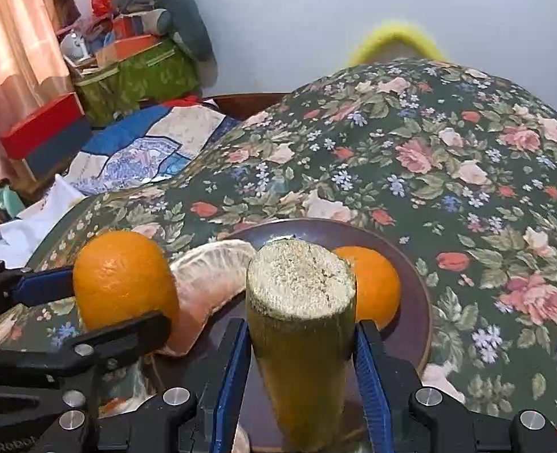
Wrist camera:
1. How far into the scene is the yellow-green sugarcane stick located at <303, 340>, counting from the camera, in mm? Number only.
98
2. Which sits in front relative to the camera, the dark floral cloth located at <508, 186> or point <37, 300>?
point <37, 300>
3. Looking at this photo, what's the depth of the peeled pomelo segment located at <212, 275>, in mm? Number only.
259
